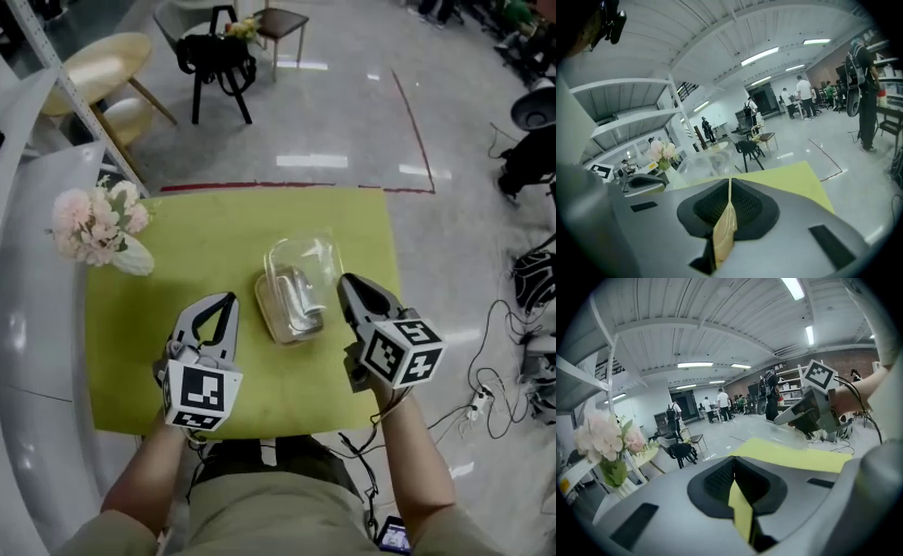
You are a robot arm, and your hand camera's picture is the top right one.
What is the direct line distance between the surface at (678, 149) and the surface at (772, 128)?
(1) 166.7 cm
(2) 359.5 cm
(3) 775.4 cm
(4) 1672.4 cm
2

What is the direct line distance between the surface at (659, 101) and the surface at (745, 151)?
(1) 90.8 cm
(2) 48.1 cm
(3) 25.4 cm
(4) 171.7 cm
4

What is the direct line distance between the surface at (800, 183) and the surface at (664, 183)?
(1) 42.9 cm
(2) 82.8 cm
1

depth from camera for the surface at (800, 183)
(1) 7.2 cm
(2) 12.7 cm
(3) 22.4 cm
3

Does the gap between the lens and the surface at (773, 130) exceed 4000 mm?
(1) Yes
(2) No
2

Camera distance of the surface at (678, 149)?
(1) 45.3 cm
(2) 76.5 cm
2

